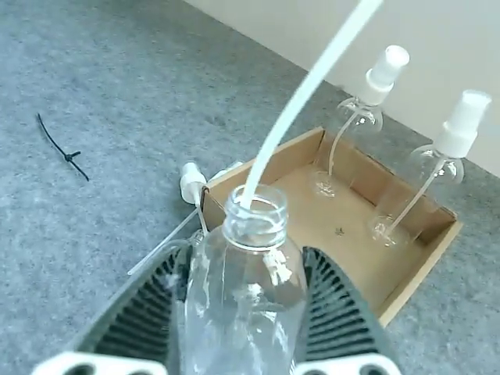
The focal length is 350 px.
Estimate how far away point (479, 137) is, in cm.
41.4
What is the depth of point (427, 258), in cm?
26.0
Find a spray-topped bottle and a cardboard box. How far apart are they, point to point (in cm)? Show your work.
Spray-topped bottle: at (433, 168), depth ≈ 25.4 cm
Cardboard box: at (330, 224), depth ≈ 31.6 cm
Difference in the image plane ≈ 7.7 cm
Depth difference = 31.6 - 25.4 = 6.2 cm
Straight-line distance = √(difference in the image plane² + depth difference²) = √(7.7² + 6.2²) = 9.9 cm
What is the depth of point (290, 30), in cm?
51.3
